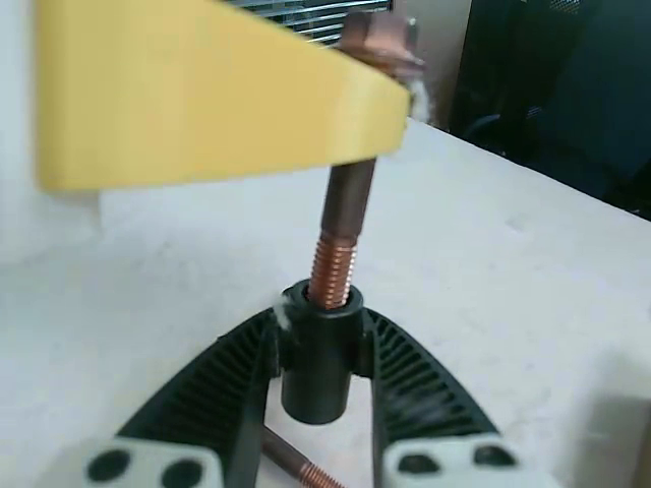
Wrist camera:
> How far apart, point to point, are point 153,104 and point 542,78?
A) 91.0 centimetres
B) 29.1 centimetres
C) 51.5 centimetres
C)
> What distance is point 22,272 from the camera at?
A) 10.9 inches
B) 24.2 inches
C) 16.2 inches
A)
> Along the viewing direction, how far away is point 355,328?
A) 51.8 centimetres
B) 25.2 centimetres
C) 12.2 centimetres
C)
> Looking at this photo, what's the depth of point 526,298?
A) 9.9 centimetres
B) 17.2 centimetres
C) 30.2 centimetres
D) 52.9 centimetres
C)
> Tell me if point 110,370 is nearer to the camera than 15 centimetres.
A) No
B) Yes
A)
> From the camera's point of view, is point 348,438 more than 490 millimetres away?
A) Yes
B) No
B)
